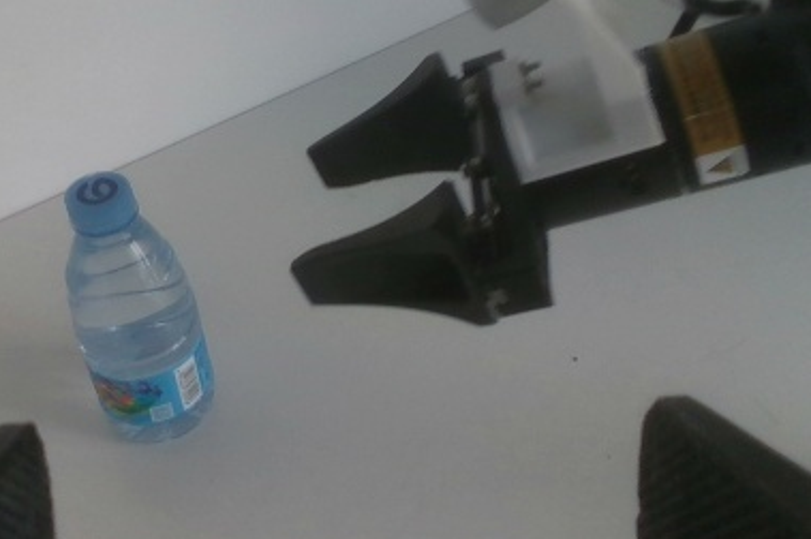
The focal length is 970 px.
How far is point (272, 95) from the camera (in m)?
0.80
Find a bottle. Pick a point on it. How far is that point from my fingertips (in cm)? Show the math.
Where the fingertips would meet: pixel (356, 483), depth ≈ 11.9 cm
Bottle: pixel (135, 313), depth ≈ 48.5 cm
Ahead = object depth - fingertip depth = 48.5 - 11.9 = 36.6 cm
Right of the fingertips ≈ -9.8 cm
Down from the fingertips ≈ 1.0 cm
Total distance = √(ahead² + right² + down²) = √(36.6² + (-9.8)² + 1.0²) = 37.9 cm
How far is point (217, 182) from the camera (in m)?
0.75
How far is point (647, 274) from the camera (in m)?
0.64
